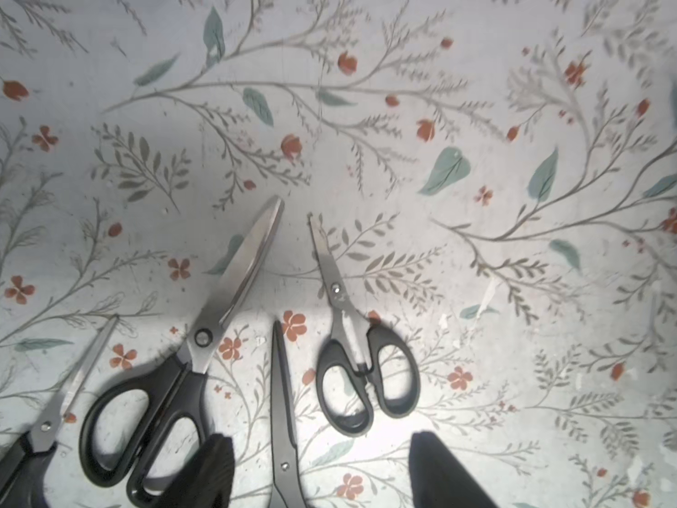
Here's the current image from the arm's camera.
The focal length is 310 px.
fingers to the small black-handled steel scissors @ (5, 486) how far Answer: about 18.1 cm
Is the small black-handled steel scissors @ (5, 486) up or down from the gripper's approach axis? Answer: down
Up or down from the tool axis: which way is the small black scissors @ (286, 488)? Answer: down
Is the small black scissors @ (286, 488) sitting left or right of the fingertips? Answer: left
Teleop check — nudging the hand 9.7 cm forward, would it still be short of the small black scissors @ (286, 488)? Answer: nope
